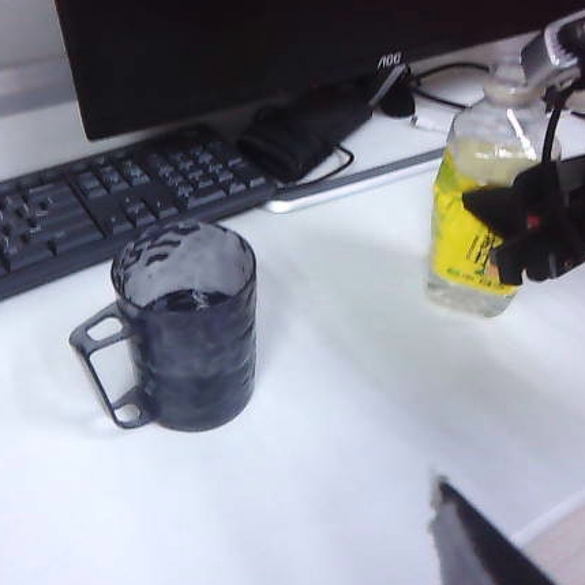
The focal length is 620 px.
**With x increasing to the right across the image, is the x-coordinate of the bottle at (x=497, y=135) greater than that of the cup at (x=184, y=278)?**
yes

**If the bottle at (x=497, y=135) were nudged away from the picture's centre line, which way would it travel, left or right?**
right

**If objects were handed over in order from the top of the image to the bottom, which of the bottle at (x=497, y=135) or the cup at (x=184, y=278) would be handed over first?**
the bottle

